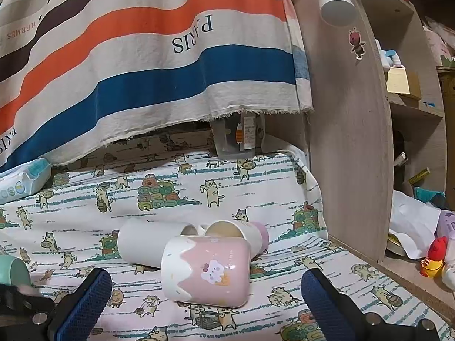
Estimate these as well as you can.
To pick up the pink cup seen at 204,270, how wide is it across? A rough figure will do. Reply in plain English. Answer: Looks like 94 millimetres.
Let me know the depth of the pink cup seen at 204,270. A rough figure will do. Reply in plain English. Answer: 227 millimetres or so.
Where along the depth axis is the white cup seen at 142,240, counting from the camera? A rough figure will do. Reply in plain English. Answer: 335 millimetres from the camera.
